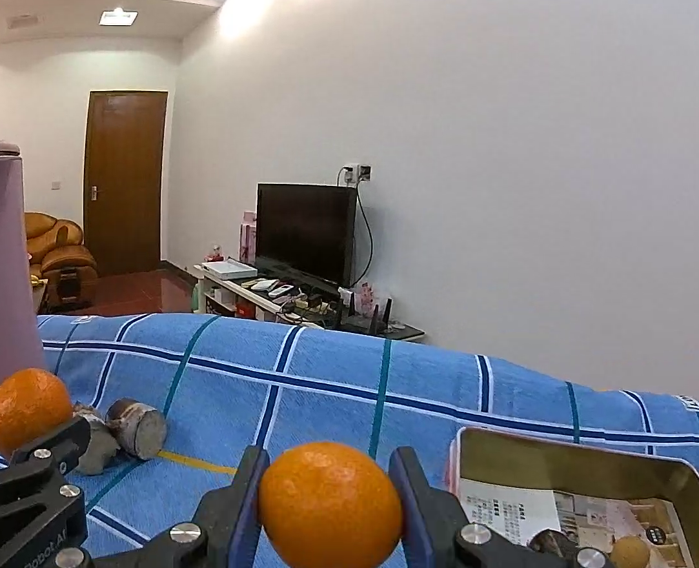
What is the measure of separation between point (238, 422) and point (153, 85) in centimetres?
464.5

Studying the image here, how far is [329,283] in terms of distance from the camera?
180.5 centimetres

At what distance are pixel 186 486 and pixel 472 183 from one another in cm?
141.1

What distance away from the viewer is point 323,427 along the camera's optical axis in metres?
0.260

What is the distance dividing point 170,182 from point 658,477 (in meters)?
4.498

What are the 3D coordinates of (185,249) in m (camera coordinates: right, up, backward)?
(-1.576, 0.378, -3.626)

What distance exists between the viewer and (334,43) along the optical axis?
6.178ft

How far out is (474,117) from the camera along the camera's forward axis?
136.5 cm

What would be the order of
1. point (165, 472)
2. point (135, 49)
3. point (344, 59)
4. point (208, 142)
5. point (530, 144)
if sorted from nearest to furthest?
point (165, 472) → point (530, 144) → point (344, 59) → point (208, 142) → point (135, 49)

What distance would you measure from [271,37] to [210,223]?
1.583m

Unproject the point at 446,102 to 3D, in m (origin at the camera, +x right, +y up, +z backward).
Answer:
(0.389, 0.739, -1.441)

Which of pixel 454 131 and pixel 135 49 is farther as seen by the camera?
pixel 135 49

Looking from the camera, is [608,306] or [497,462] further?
[608,306]

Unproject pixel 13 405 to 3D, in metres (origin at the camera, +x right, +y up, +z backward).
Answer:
(-0.141, -0.044, -0.116)

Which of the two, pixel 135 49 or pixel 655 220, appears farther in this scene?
pixel 135 49

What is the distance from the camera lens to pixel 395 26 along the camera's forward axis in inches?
62.19

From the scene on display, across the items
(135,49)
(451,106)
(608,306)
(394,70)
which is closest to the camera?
(608,306)

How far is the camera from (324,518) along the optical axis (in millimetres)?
77

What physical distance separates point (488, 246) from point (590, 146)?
1.735 feet

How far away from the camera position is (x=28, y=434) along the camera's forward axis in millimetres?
114

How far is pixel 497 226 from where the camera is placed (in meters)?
1.336

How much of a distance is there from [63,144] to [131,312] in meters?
2.178

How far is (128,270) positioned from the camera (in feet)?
12.926
